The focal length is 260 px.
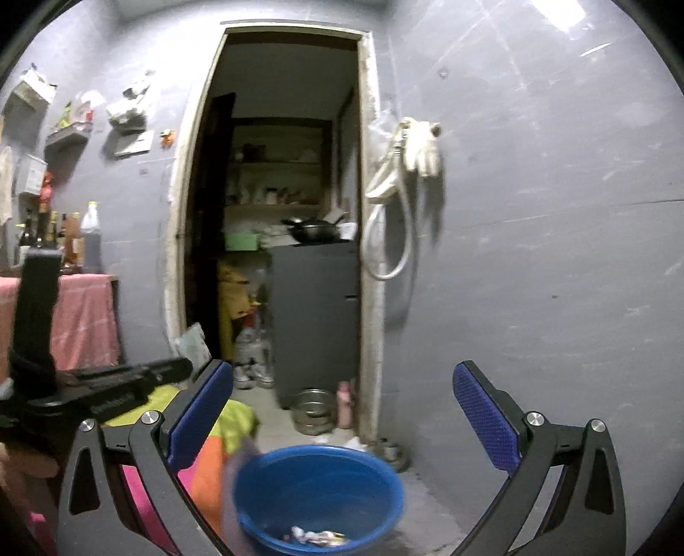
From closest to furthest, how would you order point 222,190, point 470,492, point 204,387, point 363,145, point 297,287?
point 204,387 → point 470,492 → point 363,145 → point 297,287 → point 222,190

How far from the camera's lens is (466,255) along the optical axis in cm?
61.1

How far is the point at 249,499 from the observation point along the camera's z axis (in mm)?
312

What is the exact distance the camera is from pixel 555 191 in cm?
33.1

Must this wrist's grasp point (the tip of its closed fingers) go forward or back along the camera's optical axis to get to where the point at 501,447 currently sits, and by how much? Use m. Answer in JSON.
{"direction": "back", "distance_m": 0.066}

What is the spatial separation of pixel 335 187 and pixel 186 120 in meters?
1.436

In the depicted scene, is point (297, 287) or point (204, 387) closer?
point (204, 387)

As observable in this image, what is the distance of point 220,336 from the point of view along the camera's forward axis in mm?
1617

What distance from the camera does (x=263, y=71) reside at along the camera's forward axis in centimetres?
126.5

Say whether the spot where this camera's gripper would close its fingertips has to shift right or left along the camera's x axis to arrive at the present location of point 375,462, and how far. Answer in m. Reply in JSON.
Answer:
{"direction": "right", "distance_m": 0.064}

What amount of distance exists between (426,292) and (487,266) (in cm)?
28.8

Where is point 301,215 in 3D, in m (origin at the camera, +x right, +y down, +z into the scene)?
(-0.310, -0.571, 2.109)

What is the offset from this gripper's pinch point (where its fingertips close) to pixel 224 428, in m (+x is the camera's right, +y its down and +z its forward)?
(-0.173, 0.180, 0.197)

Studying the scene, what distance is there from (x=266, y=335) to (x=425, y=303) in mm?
1248

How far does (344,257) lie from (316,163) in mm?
1224

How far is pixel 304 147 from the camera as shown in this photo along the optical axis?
207.7 centimetres

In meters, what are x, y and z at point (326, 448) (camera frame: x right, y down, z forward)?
(-0.025, 0.315, 0.438)

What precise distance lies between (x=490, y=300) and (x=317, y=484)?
55.0cm

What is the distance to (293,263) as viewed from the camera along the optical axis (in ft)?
3.966

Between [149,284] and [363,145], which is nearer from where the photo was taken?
[149,284]

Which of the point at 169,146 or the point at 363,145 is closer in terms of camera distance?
the point at 169,146

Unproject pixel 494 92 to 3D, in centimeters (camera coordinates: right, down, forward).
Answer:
(36.9, -45.8, 41.5)

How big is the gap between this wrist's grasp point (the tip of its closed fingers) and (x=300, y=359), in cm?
117.6

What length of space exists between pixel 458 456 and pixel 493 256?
550mm

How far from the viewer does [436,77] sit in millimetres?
616

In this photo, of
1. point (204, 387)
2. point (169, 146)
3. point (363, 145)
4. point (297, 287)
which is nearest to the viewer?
point (204, 387)

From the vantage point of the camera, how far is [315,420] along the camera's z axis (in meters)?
1.032
